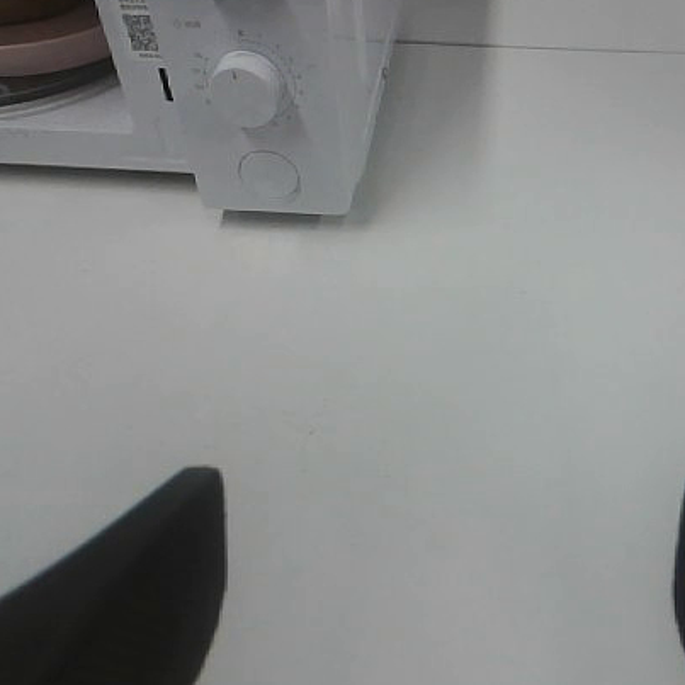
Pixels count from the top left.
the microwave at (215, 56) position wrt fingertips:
4.8 inches left, 1.4 inches up, 14.6 inches forward.
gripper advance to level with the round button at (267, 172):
15.9 inches.
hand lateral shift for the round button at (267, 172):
4.1 inches left.
